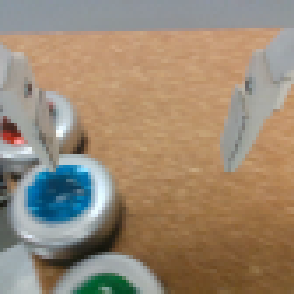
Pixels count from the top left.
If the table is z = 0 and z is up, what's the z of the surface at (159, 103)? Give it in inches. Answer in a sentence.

Measured up from the table, the surface at (159, 103) is at 0.0 inches.

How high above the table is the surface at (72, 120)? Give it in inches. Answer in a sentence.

Relative to the table, the height of the surface at (72, 120) is 1.2 inches.

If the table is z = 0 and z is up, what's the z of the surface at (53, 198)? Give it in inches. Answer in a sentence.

Measured up from the table, the surface at (53, 198) is at 1.7 inches.

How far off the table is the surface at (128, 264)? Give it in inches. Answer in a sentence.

Measured up from the table, the surface at (128, 264) is at 1.3 inches.

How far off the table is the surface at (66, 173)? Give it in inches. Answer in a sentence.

The surface at (66, 173) is 1.8 inches above the table.

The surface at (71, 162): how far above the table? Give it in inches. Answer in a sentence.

Measured up from the table, the surface at (71, 162) is at 1.6 inches.

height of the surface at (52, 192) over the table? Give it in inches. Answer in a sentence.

Relative to the table, the height of the surface at (52, 192) is 1.8 inches.

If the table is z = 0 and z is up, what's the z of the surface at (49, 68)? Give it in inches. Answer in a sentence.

Measured up from the table, the surface at (49, 68) is at 0.0 inches.

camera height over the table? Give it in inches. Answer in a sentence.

The lens's height over the table is 9.1 inches.

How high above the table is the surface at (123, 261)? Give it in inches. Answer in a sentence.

Measured up from the table, the surface at (123, 261) is at 1.3 inches.

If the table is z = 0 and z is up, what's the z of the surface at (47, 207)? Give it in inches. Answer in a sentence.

Measured up from the table, the surface at (47, 207) is at 1.7 inches.

